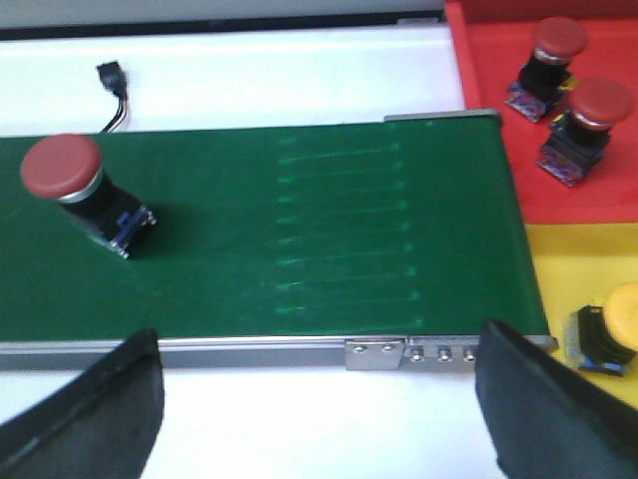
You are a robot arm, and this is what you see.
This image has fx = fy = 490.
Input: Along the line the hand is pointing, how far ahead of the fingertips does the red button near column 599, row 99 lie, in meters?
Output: 0.230 m
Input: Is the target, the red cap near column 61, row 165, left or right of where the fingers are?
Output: left
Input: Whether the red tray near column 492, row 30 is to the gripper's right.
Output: yes
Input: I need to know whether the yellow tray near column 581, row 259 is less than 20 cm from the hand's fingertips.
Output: no
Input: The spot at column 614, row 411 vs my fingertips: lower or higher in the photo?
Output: lower
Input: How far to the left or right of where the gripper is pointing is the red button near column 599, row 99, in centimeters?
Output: 17.7 cm right
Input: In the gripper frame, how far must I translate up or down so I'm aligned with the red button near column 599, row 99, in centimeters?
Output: 3.7 cm up
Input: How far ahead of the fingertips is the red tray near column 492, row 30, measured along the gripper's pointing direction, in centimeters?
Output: 39.6 cm
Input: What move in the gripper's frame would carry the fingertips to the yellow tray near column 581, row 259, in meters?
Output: 0.182 m right, 0.072 m down and 0.222 m forward
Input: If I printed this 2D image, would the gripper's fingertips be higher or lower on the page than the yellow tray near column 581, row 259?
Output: lower
